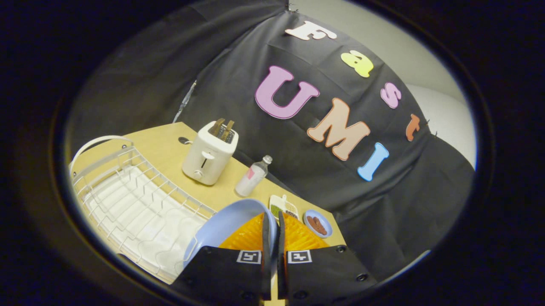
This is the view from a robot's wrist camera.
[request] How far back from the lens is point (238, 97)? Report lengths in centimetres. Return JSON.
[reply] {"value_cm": 67.8}
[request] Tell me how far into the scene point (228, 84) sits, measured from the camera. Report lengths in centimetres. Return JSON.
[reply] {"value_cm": 64.6}
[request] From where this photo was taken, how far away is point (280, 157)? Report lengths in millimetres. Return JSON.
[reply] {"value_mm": 805}
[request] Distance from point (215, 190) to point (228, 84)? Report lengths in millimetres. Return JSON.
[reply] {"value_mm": 636}
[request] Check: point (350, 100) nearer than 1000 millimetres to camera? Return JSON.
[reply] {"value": true}
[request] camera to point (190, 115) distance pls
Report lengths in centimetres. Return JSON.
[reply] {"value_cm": 70.1}
